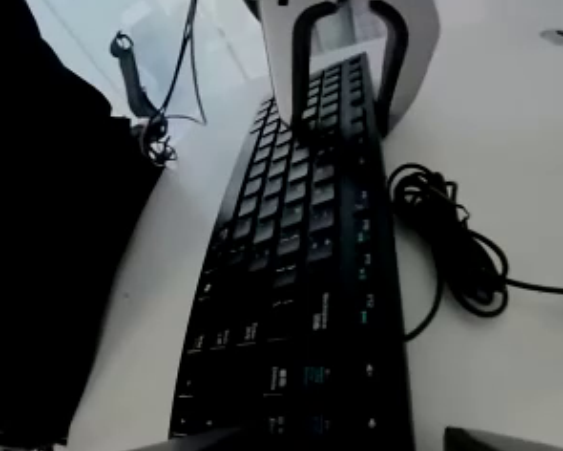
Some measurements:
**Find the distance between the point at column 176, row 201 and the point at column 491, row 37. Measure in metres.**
0.413

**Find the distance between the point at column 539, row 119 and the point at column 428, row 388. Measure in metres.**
0.211

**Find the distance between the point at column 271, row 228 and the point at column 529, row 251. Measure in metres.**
0.131

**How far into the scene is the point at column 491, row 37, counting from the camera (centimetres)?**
27.9

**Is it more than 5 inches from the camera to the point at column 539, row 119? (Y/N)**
Y

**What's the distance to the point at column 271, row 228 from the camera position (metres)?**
0.145

